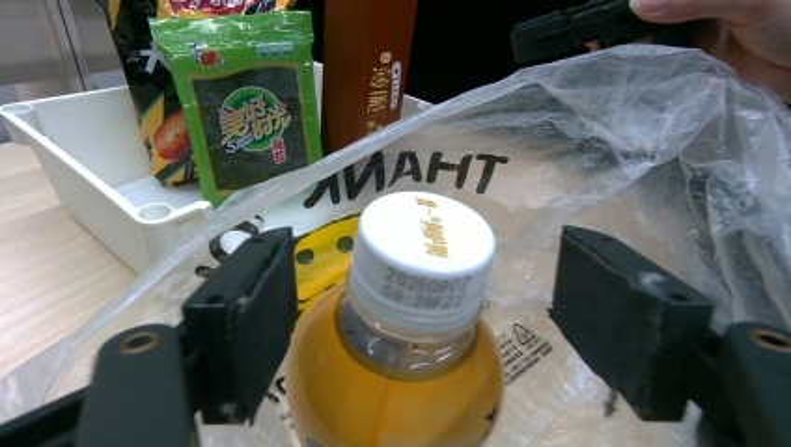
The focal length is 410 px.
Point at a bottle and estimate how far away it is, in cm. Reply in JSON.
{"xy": [394, 365], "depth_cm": 8.9}
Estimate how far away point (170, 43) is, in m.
0.278
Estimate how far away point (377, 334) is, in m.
0.090
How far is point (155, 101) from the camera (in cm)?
31.3
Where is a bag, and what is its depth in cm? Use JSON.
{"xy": [622, 142], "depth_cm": 21.7}
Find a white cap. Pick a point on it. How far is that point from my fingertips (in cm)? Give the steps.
Where the fingertips would meet: pixel (430, 251), depth ≈ 11.4 cm
White cap: pixel (424, 241), depth ≈ 8.2 cm
Ahead = object depth - fingertip depth = 8.2 - 11.4 = -3.2 cm
Right of the fingertips ≈ -0.4 cm
Down from the fingertips ≈ -0.4 cm
Total distance = sqrt(ahead^2 + right^2 + down^2) = sqrt((-3.2)^2 + (-0.4)^2 + (-0.4)^2) = 3.2 cm
